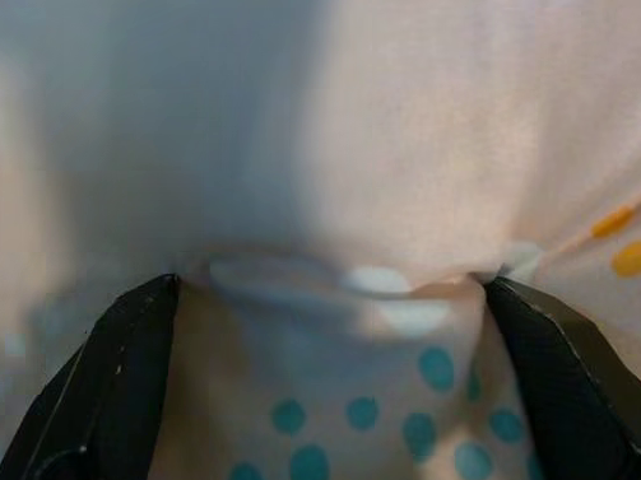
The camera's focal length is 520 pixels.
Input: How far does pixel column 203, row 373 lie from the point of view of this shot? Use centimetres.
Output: 9.8 centimetres.
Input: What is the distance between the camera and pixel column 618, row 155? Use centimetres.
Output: 9.3 centimetres.
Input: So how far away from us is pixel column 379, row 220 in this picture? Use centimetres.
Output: 8.9 centimetres.
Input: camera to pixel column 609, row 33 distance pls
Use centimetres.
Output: 8.3 centimetres.
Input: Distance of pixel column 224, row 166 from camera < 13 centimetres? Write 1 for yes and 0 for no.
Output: 1
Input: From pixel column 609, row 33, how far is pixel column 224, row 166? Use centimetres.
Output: 6.5 centimetres.
